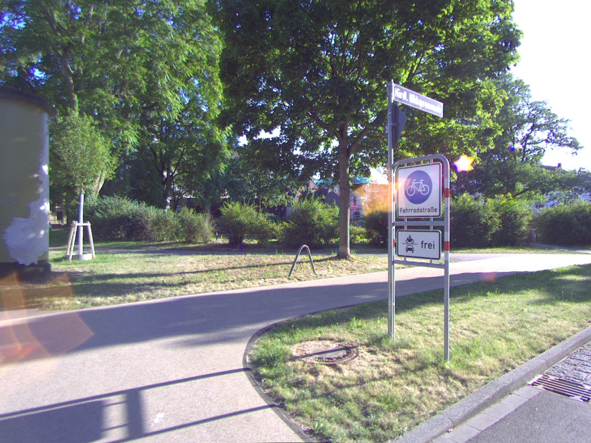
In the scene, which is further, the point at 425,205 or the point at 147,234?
the point at 147,234

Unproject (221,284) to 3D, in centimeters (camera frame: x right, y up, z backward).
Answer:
(-154, -125, -756)

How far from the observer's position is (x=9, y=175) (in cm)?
815

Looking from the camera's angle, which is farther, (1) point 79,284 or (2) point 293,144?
(2) point 293,144

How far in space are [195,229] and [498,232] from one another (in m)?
16.0

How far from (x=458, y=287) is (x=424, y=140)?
5.38 m

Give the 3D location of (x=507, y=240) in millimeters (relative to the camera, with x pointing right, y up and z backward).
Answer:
(11740, -1019, -20053)

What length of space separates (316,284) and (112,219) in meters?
17.9

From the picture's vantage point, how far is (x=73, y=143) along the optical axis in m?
12.7

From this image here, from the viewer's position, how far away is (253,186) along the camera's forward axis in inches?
2142

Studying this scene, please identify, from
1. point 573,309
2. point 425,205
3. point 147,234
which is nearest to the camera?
point 425,205

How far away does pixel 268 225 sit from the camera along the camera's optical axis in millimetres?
17610

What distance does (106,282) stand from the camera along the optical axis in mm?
7523

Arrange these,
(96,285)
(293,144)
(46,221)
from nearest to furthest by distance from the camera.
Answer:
(96,285)
(46,221)
(293,144)

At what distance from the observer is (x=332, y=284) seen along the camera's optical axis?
24.9 feet

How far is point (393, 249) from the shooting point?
4592 millimetres

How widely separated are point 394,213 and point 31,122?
28.4 ft

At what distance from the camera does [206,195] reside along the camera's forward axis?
38.2m

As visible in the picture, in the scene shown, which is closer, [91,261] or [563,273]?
[563,273]

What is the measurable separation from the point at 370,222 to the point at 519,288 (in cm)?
1056

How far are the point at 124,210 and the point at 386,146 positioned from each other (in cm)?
2105

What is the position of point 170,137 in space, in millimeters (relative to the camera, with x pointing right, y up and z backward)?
(-10544, 6877, -30981)

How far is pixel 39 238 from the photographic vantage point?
871 cm
